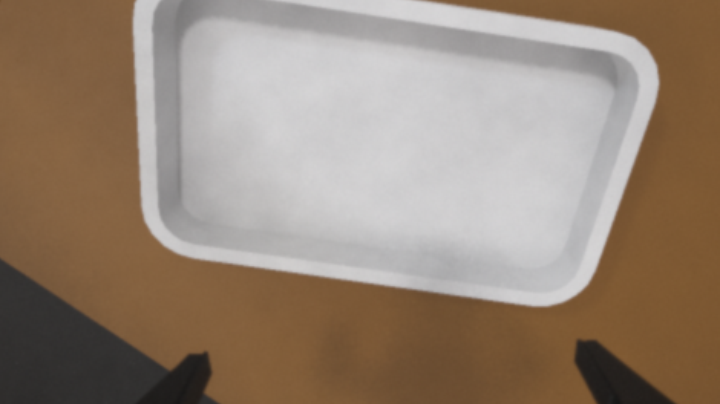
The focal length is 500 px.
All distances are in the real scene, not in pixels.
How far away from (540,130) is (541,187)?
0.094 ft

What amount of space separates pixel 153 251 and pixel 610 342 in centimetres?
25.7

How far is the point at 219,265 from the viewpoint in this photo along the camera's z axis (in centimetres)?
27.6

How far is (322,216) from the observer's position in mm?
256

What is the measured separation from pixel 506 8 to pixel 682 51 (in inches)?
3.18

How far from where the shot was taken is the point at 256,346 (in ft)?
0.975

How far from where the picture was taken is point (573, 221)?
24.5 cm

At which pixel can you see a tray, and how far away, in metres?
[382,135], 0.236 metres

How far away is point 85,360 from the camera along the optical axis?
53.10 inches

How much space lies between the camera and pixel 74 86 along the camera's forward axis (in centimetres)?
24.2

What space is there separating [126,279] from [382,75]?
18.1 centimetres

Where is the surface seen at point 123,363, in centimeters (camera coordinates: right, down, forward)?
(-61.1, 41.8, 134.4)

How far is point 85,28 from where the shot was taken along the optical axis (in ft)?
0.756

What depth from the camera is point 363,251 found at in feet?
0.837

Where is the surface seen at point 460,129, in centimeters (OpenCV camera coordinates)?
(4.7, -3.4, 23.2)
